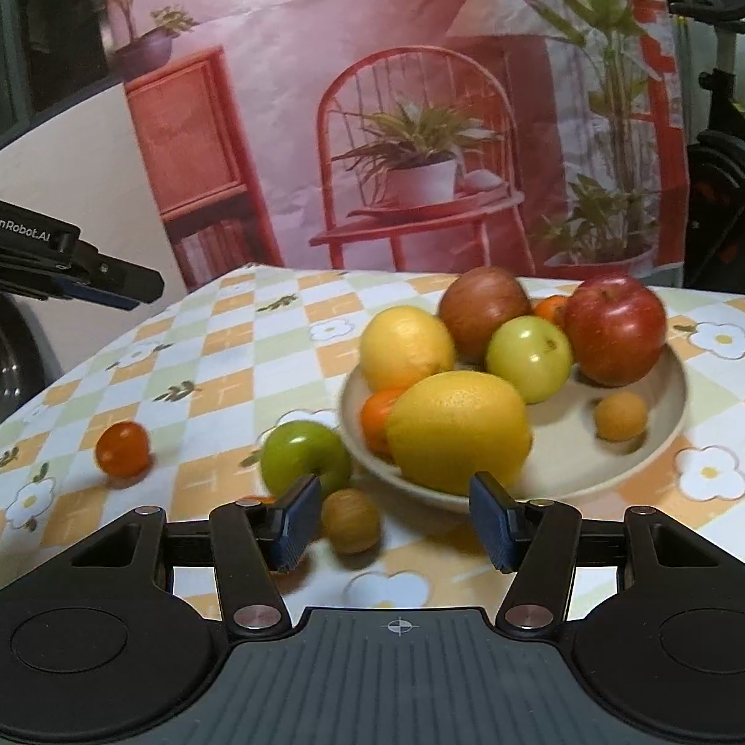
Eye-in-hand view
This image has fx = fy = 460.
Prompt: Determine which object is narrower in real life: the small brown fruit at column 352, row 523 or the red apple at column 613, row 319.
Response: small brown fruit

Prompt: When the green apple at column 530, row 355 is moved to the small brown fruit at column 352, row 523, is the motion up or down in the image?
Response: down

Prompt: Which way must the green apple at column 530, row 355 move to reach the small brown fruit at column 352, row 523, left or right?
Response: left

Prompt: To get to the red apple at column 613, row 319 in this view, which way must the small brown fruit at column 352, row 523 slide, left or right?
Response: right

